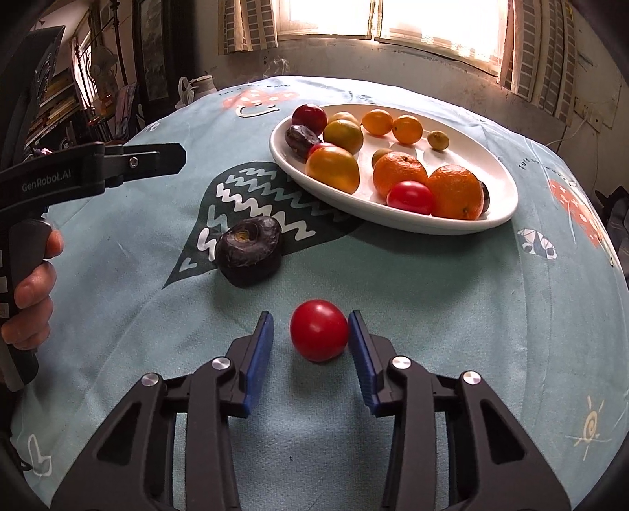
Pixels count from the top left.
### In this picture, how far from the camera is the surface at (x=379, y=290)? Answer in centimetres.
I'd say 14 cm.

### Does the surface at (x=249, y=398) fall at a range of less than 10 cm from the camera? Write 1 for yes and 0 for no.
1

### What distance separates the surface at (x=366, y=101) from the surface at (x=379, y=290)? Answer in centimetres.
Around 35 cm.

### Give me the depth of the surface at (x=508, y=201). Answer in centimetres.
About 16 cm from the camera.

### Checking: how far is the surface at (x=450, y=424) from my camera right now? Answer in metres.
Its depth is about 0.06 m.

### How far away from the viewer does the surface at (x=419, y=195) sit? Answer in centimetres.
Estimated at 14 cm.

